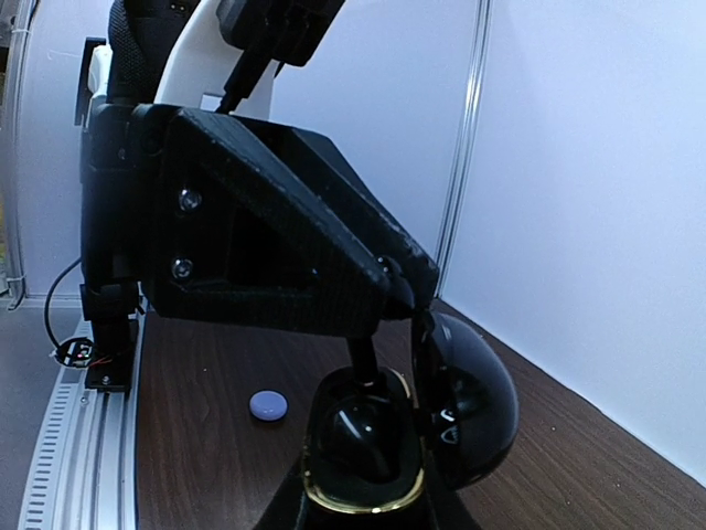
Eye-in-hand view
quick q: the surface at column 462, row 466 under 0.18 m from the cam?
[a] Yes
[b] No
[a] Yes
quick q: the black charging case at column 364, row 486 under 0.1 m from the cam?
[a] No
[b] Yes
[b] Yes
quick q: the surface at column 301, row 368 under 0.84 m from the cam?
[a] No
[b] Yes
[b] Yes
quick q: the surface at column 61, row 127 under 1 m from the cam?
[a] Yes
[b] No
[a] Yes
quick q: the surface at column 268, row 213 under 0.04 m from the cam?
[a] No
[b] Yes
[a] No
